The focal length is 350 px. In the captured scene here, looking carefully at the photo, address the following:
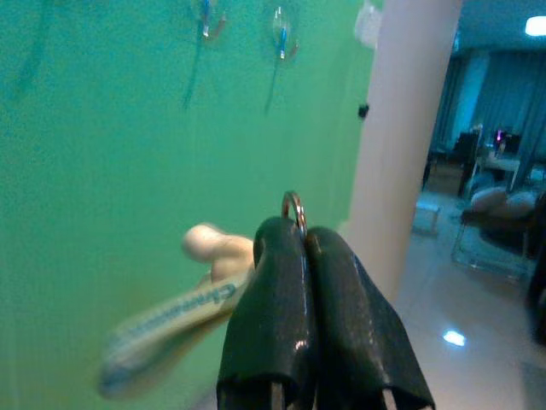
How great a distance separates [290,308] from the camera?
0.199ft

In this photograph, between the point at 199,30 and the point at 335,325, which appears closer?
the point at 335,325

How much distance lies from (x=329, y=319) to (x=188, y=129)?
206 mm

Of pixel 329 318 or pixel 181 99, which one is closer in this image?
pixel 329 318

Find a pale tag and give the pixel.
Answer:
(175,312)

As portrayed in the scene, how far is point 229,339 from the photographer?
62 mm

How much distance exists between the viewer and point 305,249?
0.269ft

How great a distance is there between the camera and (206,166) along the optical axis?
0.865 feet

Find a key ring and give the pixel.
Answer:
[295,206]

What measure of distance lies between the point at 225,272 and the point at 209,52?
0.190m

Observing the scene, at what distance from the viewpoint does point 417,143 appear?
899 millimetres

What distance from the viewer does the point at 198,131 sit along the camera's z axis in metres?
0.249

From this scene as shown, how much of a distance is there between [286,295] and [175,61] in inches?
7.93

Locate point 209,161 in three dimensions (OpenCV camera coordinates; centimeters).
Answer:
(-4.9, -3.3, 26.5)

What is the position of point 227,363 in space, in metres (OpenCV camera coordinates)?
(-0.008, 0.027, 0.060)

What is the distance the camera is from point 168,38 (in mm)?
213

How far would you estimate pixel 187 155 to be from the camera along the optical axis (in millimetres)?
246
